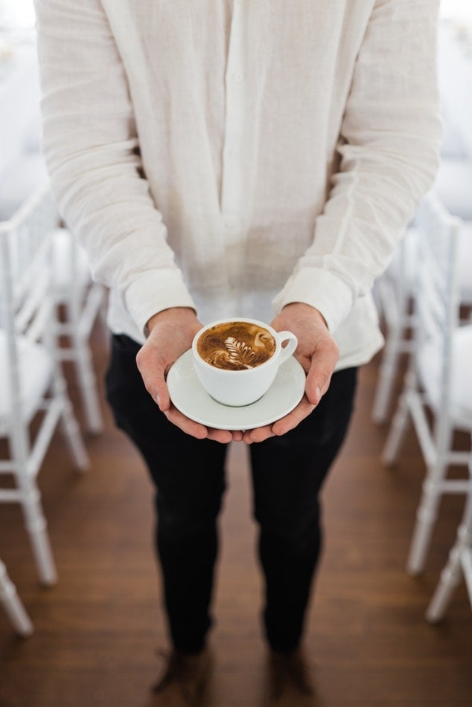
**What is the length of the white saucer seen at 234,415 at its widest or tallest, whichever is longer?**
0.143m

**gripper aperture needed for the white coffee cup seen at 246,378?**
0.095m

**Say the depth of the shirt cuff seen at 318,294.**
1.187m

